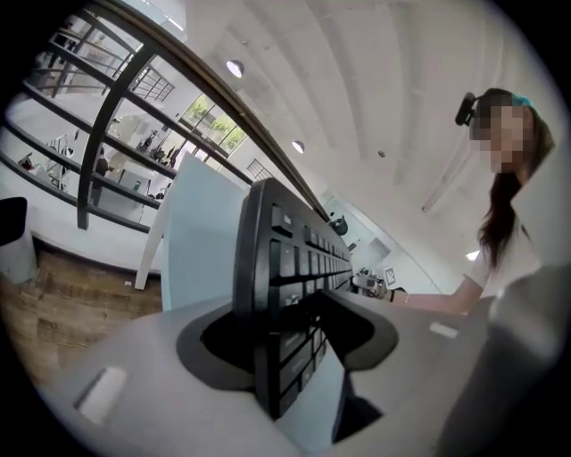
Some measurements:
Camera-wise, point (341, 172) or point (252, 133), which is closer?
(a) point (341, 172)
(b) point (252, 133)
b
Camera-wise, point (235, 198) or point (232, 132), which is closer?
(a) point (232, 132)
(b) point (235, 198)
b
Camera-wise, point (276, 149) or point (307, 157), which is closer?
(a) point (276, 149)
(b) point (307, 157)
a
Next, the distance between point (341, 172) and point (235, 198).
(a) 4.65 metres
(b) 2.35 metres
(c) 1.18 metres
a
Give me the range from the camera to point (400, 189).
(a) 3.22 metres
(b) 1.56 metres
a
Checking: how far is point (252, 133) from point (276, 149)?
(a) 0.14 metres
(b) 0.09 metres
a
